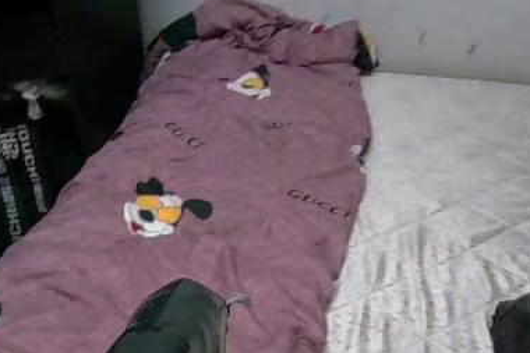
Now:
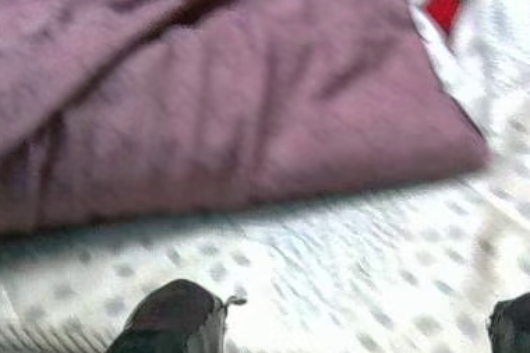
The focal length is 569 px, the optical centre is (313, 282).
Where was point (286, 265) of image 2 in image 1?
out of view
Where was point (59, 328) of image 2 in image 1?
out of view
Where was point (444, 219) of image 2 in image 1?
out of view
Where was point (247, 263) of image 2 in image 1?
out of view
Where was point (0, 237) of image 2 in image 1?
out of view
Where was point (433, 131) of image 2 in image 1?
out of view
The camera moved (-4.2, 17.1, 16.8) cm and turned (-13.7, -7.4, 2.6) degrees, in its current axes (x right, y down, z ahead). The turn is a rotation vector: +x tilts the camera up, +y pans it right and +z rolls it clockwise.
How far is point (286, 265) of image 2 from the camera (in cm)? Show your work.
Same point in image 1: out of view, so can't triangulate
Depth by eye ~ 25.6 cm
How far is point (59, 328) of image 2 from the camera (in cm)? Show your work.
Same point in image 1: out of view, so can't triangulate
Depth by eye ~ 24.6 cm
